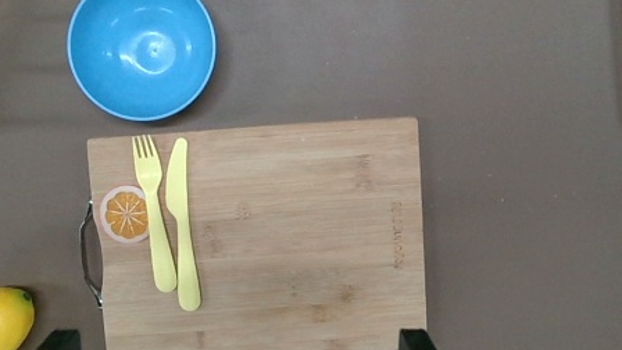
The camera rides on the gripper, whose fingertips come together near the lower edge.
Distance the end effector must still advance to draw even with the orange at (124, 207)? Approx. 36.6 cm.
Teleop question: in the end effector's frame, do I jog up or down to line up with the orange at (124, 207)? Down.
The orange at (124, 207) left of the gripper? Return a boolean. True
